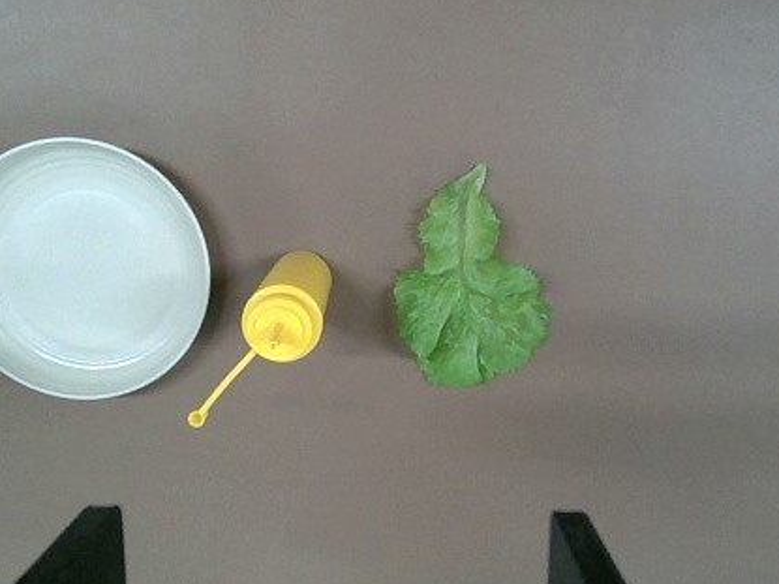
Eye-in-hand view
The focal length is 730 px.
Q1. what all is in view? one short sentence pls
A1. A pale plate, a yellow squeeze bottle and a green leaf are on a plain surface, with two black gripper tips at the bottom edge.

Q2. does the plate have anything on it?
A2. No, it's empty

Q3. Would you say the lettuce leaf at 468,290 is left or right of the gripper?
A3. Right.

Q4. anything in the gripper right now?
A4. No, it's empty

